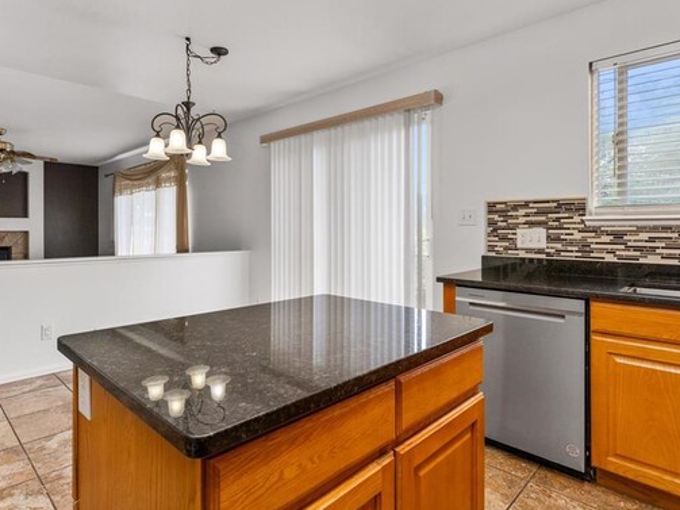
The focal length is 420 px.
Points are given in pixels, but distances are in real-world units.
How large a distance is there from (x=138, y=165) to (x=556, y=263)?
6.00 m

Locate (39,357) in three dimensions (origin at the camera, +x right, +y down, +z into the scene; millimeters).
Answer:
(-2449, 833, 3265)

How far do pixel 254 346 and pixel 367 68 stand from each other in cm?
258

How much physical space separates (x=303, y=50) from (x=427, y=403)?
8.00 ft

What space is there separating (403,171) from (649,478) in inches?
81.8

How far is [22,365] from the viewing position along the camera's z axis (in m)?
3.17

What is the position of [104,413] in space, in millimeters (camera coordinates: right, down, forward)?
(-557, 372, 966)

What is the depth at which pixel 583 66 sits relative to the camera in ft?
7.69

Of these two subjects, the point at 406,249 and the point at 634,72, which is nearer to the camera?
the point at 634,72

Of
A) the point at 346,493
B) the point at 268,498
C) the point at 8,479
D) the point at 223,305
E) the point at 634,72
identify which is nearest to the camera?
the point at 268,498

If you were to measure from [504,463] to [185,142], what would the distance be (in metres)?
2.35

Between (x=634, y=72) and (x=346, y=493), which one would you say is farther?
(x=634, y=72)

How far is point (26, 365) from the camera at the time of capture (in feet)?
10.5

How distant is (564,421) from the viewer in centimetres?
202

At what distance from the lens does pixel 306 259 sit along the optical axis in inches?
149

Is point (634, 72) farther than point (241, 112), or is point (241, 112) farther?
point (241, 112)

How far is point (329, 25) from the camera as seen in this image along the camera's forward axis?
2.39 m

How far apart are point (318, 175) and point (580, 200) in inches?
78.3

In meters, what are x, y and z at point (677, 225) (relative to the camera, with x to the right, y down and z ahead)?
(1.62, -0.15, 2.13)

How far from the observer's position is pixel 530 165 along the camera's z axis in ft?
8.34

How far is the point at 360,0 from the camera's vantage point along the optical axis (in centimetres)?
213

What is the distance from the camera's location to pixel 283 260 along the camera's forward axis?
158 inches

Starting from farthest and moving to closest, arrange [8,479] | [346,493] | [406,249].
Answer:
[406,249], [8,479], [346,493]
